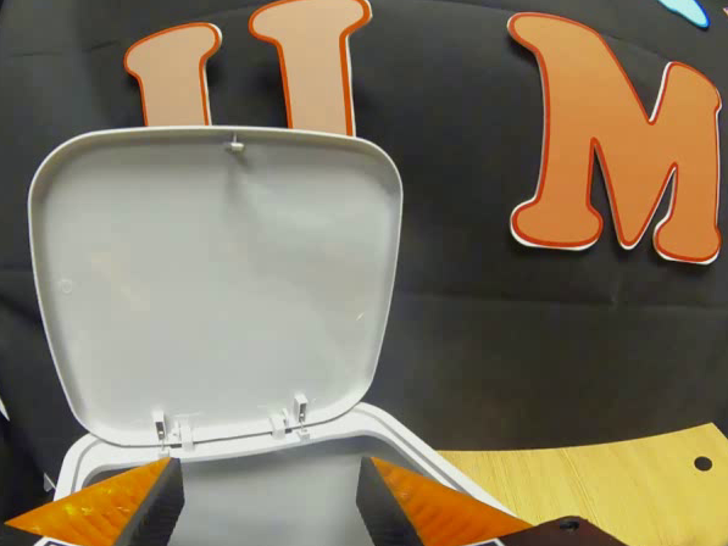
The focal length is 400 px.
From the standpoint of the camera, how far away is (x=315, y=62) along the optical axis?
0.367 meters

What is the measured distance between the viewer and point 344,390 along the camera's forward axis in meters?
0.281

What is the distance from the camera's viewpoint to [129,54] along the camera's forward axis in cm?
39.5

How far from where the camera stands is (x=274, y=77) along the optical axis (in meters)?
0.397

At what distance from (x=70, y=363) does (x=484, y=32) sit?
1.745 feet

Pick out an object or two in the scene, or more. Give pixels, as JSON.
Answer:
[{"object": "white bin", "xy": [267, 517]}]

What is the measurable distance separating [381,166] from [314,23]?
0.270 metres

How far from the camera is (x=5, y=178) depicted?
1.304ft

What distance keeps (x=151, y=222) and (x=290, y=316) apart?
106 mm

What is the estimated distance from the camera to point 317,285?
23.8 cm

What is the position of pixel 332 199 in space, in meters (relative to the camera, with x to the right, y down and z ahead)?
(-0.017, -0.048, 0.221)

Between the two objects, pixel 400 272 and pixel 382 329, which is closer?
pixel 382 329

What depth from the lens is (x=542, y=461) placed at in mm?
584

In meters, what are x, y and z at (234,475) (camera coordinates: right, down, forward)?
(-0.088, 0.176, 0.247)

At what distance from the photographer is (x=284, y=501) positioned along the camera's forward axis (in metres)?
0.275

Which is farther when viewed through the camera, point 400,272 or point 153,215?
point 400,272

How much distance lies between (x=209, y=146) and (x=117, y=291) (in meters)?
0.099

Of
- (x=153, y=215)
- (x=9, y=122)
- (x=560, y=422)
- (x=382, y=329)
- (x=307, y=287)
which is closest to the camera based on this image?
(x=153, y=215)
